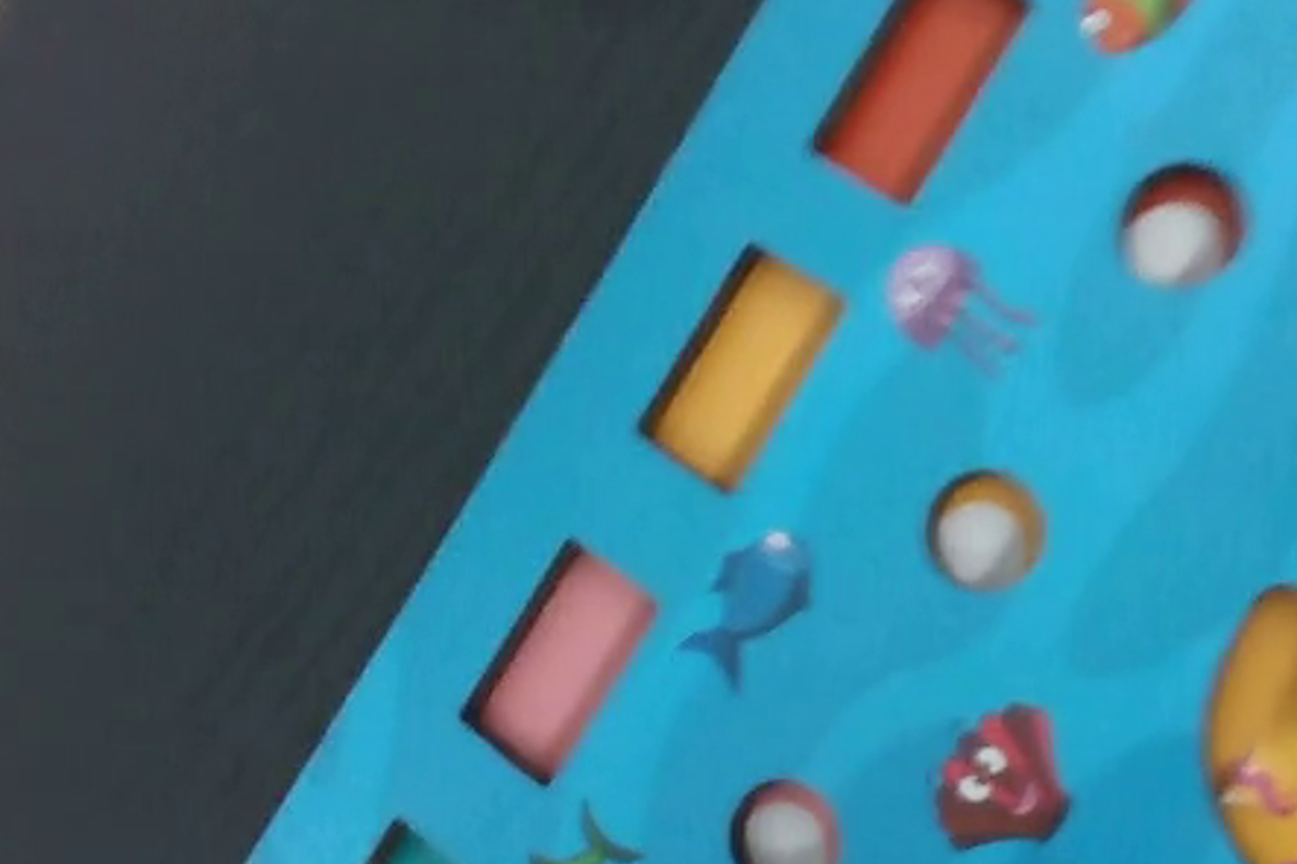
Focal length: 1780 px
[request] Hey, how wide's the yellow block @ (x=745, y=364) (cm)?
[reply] 1.2 cm
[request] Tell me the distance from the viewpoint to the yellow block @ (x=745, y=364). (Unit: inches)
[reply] 7.3 in
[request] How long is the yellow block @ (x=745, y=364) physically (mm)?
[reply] 23 mm
